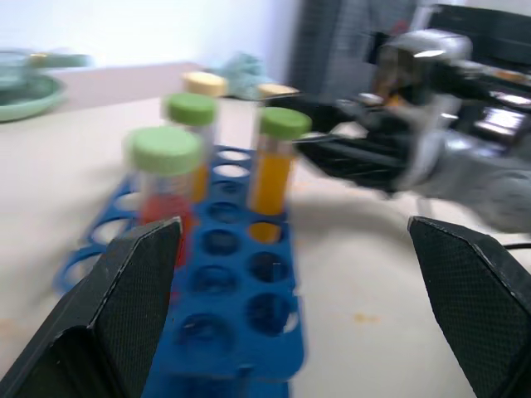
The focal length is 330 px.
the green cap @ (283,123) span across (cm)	3.4
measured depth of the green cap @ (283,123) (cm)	21.1
